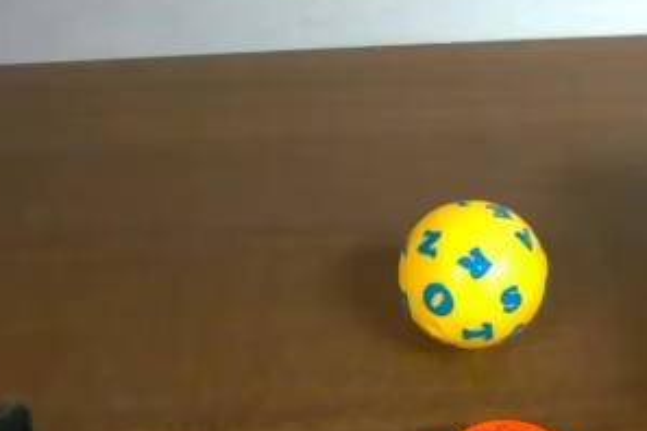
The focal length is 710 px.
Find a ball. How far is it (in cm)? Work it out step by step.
Pixel: (475, 253)
Opposite edges: (399, 274), (545, 274)
Apparent span = 545 - 399 = 146 px
Actual span ~ 6.2 cm
Depth = focal length * actual span / apparent span = 710 * 6.2 / 146 = 30.2 cm
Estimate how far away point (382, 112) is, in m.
0.523
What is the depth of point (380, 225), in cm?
40.9
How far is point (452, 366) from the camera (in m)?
0.319
